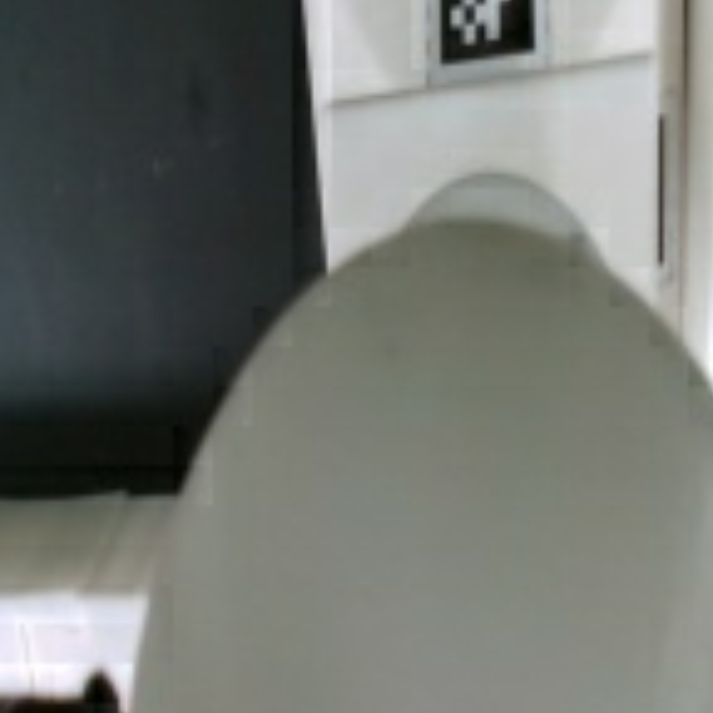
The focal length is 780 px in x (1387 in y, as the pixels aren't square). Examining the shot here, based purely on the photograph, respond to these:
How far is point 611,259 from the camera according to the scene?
13.4cm

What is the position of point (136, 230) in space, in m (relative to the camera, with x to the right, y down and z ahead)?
(-0.058, -0.019, 0.212)

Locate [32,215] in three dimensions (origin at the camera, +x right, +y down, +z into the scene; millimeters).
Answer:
(-86, -21, 216)

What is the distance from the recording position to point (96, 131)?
0.21 metres

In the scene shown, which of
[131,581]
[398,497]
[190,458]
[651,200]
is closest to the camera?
[398,497]

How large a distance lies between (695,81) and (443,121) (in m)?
0.07

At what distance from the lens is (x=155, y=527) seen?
0.22 meters

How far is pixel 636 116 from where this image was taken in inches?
5.00

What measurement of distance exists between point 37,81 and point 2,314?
0.04m

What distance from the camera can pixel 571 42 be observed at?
168mm

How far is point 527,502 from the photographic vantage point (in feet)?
0.21

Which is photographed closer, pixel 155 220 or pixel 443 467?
pixel 443 467

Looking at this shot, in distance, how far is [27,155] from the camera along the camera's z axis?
0.21 metres

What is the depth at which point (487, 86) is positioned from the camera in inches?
5.15

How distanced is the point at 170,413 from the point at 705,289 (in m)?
0.14

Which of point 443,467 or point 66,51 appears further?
point 66,51

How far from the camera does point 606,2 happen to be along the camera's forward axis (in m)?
0.17

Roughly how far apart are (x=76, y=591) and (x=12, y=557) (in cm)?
2.6

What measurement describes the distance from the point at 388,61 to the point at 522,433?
4.68 inches

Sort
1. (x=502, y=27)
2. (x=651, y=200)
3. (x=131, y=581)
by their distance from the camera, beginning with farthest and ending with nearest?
(x=131, y=581), (x=502, y=27), (x=651, y=200)

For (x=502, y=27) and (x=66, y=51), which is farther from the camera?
(x=66, y=51)

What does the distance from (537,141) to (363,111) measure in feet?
0.10

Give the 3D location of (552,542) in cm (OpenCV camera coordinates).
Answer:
(1.6, 0.9, 6.4)
